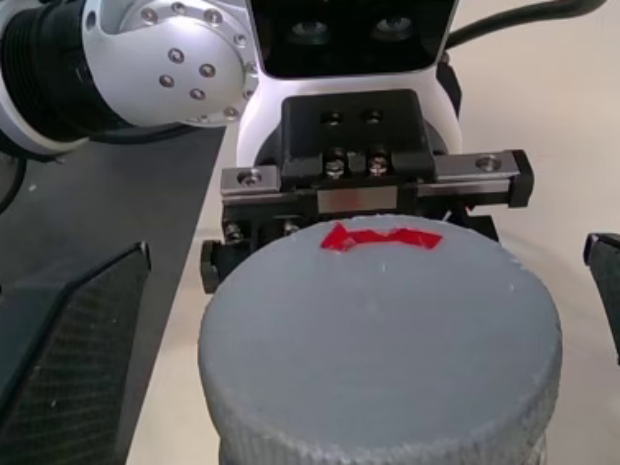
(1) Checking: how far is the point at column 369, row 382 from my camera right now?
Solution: 7.6 cm
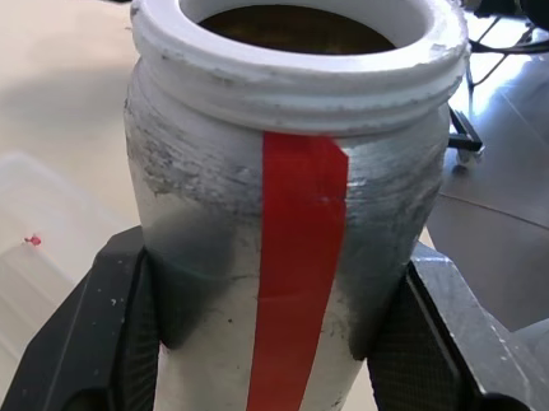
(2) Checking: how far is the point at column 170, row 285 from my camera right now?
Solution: 7.3 cm
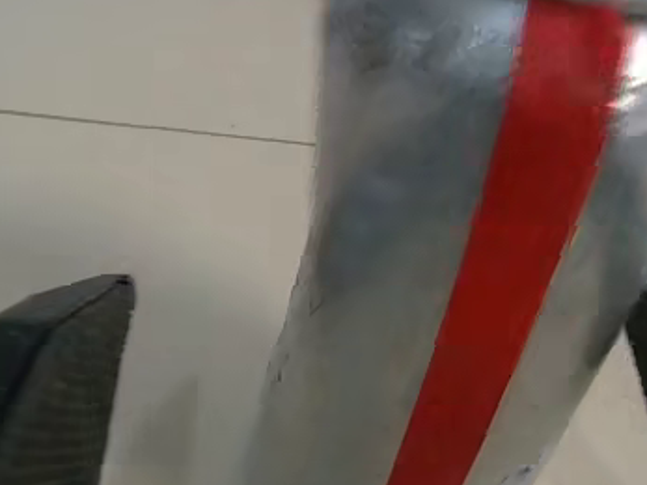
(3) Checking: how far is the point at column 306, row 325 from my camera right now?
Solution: 9.2 cm
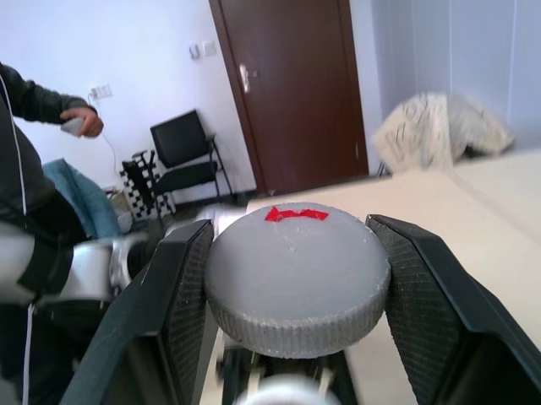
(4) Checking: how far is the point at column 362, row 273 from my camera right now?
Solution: 8.1 cm
